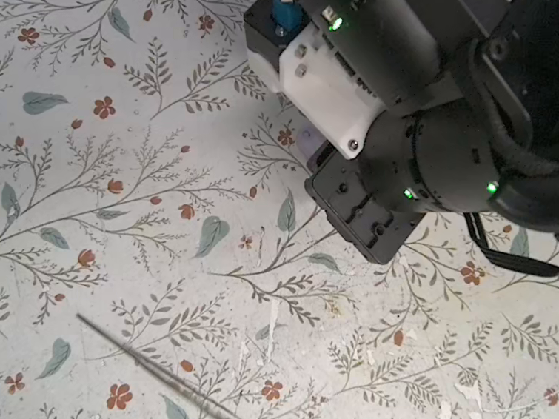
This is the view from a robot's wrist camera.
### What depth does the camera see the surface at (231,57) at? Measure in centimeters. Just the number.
41.4

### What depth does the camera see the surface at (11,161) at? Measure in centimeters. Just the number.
37.1

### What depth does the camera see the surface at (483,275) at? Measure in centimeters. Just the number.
39.7

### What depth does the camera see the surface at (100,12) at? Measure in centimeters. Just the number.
40.8

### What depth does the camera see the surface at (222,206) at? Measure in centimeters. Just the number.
38.4

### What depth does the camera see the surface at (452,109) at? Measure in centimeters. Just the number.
19.5

